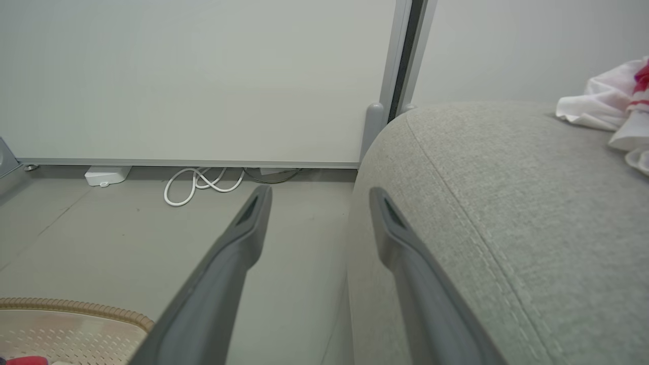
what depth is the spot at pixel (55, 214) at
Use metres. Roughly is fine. Around 0.57 meters
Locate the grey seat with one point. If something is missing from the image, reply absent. (507, 228)
